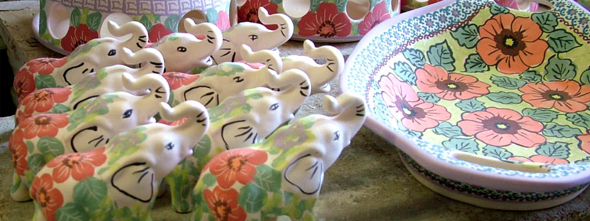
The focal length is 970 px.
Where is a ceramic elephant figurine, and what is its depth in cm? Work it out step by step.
Location: (82, 127)
Opposite edges: (13, 161), (166, 83)
Size in the image = √((166 - 13)² + (161 - 83)²) = 172 px
True size ≈ 11.5 cm
Distance from the camera = focal length × true size / size in the image = 970 × 11.5 / 172 = 64.9 cm
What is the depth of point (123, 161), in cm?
59.8
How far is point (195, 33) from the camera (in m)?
0.765
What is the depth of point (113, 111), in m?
0.648
